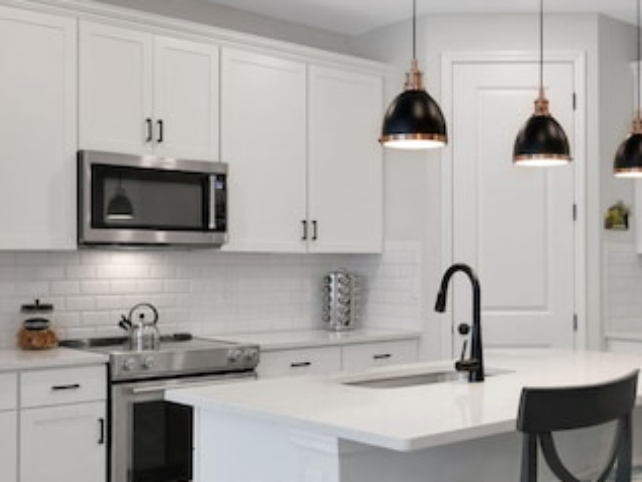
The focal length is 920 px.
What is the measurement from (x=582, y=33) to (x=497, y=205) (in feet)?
3.62

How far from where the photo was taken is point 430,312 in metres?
5.28

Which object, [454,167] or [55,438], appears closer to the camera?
[55,438]

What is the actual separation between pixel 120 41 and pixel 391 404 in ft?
8.78

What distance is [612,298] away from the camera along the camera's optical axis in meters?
5.19

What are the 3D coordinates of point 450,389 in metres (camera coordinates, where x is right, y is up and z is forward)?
(0.40, -0.46, 2.80)

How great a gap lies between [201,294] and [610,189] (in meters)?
2.41

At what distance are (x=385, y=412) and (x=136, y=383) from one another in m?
2.05

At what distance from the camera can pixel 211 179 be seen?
4.71 meters

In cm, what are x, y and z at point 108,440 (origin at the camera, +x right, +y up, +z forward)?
(-92, -87, 413)

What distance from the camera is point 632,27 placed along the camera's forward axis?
213 inches

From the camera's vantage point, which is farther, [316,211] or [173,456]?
[316,211]

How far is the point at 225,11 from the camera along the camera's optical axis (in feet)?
17.3

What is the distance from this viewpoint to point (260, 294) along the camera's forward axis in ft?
17.7

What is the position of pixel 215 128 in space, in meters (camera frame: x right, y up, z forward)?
(-0.53, 0.57, 4.84)

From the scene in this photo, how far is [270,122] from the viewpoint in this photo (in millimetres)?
5047

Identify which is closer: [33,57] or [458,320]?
[33,57]

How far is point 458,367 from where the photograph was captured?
3.02 metres

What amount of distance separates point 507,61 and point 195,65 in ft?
5.75

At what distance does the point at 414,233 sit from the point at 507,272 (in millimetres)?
585

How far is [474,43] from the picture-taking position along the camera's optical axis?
207 inches
